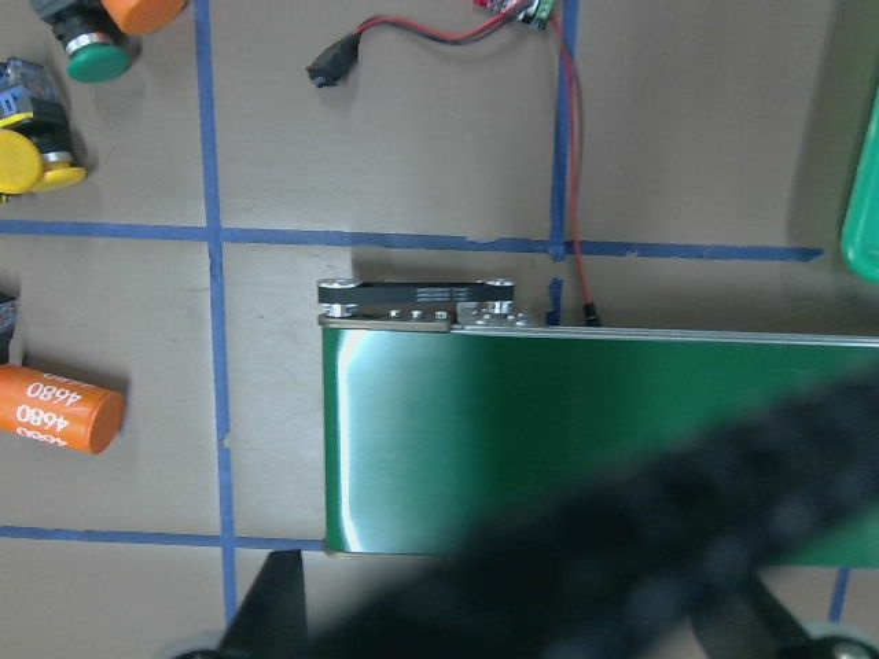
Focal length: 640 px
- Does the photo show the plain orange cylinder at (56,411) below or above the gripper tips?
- The plain orange cylinder at (56,411) appears above the gripper tips in the photo.
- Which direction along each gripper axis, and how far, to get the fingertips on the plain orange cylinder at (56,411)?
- Move 276 millimetres left, 27 millimetres down and 267 millimetres forward.
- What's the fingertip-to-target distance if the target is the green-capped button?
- 408 millimetres.
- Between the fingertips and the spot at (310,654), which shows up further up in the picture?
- In the picture, the fingertips appear further up.
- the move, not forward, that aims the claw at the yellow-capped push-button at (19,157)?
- Approximately 275 millimetres left and 138 millimetres up.
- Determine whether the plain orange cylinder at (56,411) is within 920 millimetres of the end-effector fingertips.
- Yes.
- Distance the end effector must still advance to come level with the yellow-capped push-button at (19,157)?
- 246 millimetres from the fingertips.
